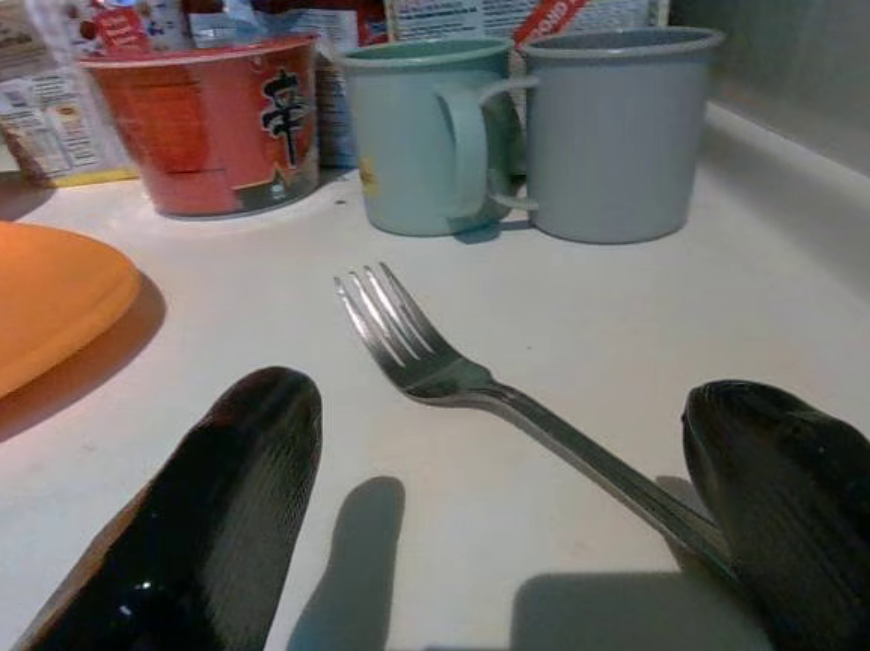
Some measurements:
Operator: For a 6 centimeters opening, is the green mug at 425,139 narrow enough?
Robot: No
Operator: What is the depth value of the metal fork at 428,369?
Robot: ~19.9 centimeters
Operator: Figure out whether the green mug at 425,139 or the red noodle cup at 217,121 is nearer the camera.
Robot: The green mug
